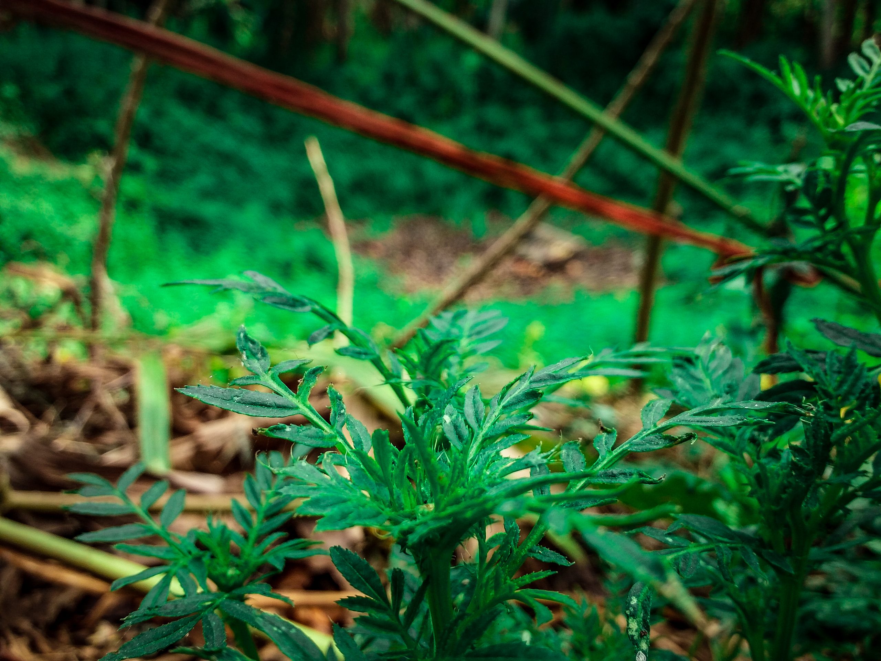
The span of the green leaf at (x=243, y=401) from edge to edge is 0.3in.
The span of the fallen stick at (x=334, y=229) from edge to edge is 0.6in.
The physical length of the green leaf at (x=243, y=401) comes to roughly 1.7in.
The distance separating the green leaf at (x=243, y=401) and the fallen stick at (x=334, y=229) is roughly 20.6in.
